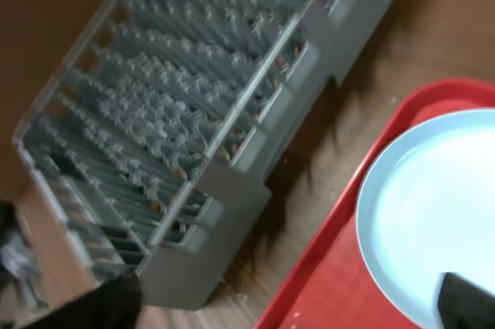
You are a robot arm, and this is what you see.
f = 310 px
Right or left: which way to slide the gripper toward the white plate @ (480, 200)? right
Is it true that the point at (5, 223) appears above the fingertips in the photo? yes
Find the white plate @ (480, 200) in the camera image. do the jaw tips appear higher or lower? lower
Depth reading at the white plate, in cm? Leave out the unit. 25.9
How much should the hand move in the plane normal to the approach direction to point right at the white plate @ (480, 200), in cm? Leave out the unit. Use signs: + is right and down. [15.8, 5.8]
